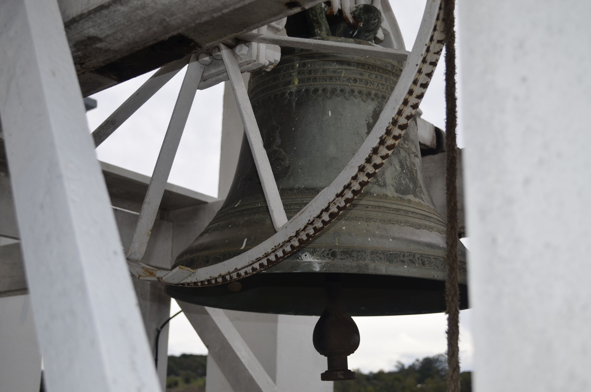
What does the white painted wooden plank at column 166, row 159 measure lengthwise?
[a] 0.30 m [b] 0.58 m
b
depth of the white painted post at column 253, row 140
[a] 2.55 m [b] 5.17 m
a
More than 0.07 m wide: is that true of the bell clapper?
[a] Yes [b] No
a
Figure out the length of the bell's lower rim.
[a] 2.77 m [b] 1.34 m [c] 1.92 m [d] 0.93 m
d
